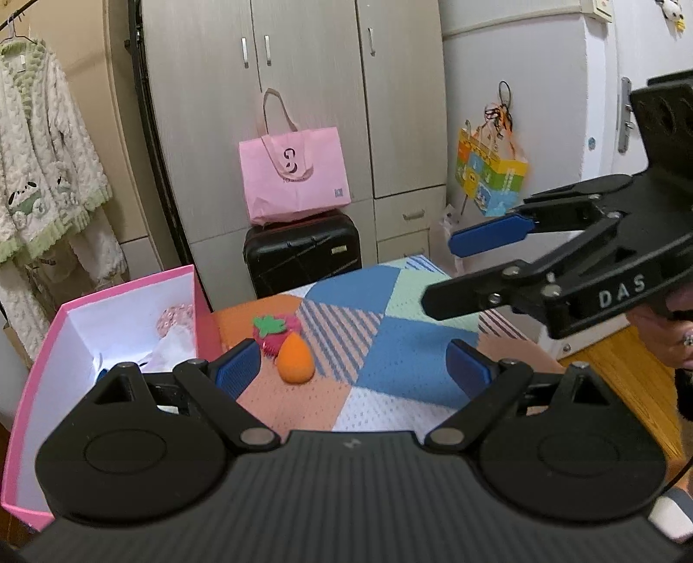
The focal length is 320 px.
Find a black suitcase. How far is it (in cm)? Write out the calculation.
Position in the image: (294, 255)
Endpoints: (247, 265), (358, 232)
Apparent size = √((358 − 247)² + (265 − 232)²) = 116 px
True size ≈ 35.0 cm
Distance = focal length × true size ÷ apparent size = 320 × 35.0 ÷ 116 = 96.6 cm
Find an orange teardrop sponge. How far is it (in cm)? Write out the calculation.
Position in the image: (294, 362)
Endpoints: (276, 365), (311, 353)
Apparent size = √((311 − 276)² + (365 − 353)²) = 37 px
True size ≈ 3.9 cm
Distance = focal length × true size ÷ apparent size = 320 × 3.9 ÷ 37 = 33.7 cm
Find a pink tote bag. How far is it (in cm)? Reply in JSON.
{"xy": [294, 174], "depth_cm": 94.3}
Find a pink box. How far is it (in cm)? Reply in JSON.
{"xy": [97, 331], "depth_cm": 32.6}
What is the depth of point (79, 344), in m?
0.307
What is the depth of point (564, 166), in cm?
69.7
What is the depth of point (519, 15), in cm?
62.4
